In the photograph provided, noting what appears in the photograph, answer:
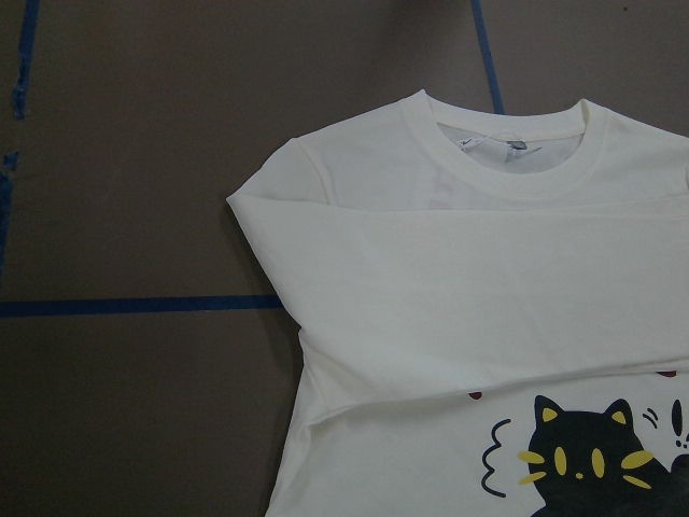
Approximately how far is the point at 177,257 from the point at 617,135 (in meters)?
0.423

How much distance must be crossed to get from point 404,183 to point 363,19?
172 mm

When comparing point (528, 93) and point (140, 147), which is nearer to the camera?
point (140, 147)

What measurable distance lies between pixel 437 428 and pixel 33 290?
288mm

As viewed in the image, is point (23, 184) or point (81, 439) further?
point (23, 184)

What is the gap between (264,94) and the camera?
41.8cm

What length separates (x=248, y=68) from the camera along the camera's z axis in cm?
42.3

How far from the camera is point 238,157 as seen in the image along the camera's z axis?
0.393 metres

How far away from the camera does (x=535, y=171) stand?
1.475ft

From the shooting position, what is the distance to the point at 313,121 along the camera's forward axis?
1.375 feet

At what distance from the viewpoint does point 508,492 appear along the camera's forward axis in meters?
0.344

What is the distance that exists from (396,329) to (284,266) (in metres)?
0.094

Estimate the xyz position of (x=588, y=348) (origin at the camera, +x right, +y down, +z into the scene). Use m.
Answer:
(0.192, 0.069, 0.396)

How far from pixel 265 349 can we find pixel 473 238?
7.47 inches

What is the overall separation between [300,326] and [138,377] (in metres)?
0.111

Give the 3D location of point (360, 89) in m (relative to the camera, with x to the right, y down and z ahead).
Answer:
(0.013, -0.151, 0.440)

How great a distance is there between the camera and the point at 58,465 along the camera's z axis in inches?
11.79

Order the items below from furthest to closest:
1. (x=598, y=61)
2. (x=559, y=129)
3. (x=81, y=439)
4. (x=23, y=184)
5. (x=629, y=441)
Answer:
(x=598, y=61)
(x=559, y=129)
(x=629, y=441)
(x=23, y=184)
(x=81, y=439)

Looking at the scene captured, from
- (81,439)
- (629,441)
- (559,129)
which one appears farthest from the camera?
(559,129)

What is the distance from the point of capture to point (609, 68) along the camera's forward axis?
0.516 metres

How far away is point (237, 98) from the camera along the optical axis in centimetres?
41.1

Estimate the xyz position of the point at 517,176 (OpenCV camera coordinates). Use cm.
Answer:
(15.3, -7.6, 44.4)

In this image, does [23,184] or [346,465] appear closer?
[346,465]
